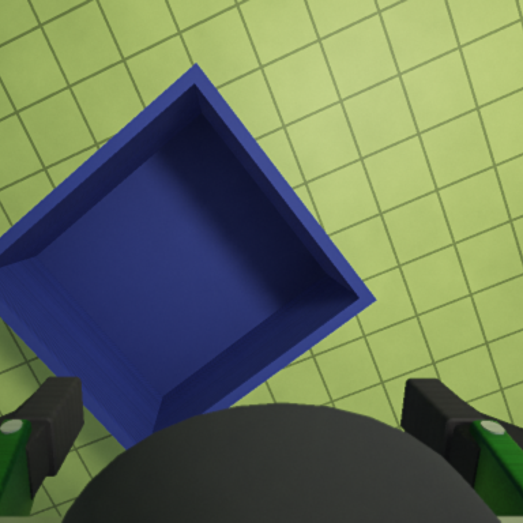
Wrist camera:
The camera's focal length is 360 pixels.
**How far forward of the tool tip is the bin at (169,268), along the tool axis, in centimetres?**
Looks like 14.9 cm.

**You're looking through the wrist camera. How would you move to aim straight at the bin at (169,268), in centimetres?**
Needs 4.0 cm left and 0.9 cm up to point at the bin at (169,268).

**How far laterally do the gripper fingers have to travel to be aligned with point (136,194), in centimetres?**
6.2 cm left to line up with point (136,194).

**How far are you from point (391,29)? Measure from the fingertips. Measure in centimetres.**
Around 24.7 cm to point (391,29).

